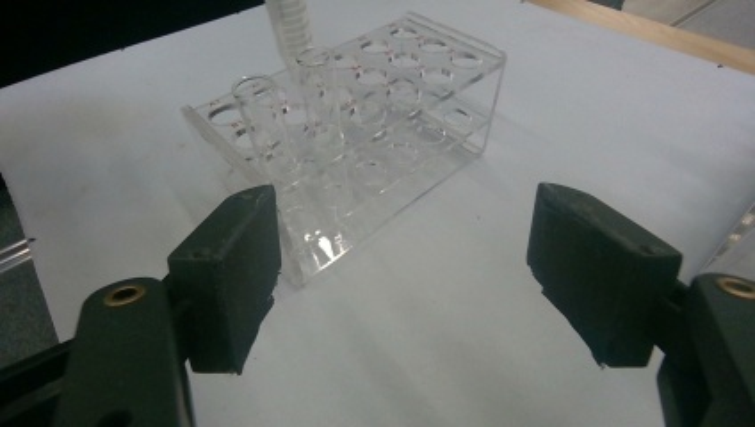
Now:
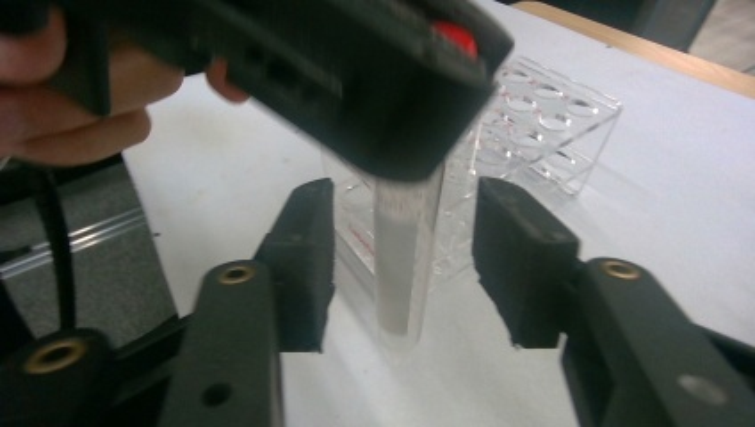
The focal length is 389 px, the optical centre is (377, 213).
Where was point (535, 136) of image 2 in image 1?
[415, 91]
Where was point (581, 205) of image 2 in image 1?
[487, 163]
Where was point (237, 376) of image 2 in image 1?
on the gripper
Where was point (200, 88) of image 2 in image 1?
[88, 75]
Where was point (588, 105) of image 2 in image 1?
[474, 57]
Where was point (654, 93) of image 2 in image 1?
[563, 44]
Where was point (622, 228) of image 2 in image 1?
[525, 182]
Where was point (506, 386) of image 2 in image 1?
[402, 355]
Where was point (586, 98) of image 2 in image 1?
[472, 50]
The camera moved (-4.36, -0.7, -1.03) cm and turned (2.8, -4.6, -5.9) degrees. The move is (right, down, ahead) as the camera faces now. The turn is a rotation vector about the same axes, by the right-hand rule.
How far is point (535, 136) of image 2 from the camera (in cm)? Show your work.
In image 1: (415, 91)
Lens distortion: small
With the camera's turn undone = (415, 91) rotated by (-2.8, 4.6, 5.9) degrees = (457, 116)
Disparity in x = 457 − 535 = -78 px
Pixels from centre = 457 − 377 = 80 px
Depth = (focal length × move right − pixels from centre × move ahead) / disparity = (389 × (-4.36) − 80 × (-1.03)) / (-78) = (-1696.04 − (-82.4)) / (-78) = -1613.64 / (-78) = 20.7 cm
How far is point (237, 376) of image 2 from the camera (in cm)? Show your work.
In image 1: it moves with the camera, so can't triangulate
Estimated depth ≈ 5.3 cm
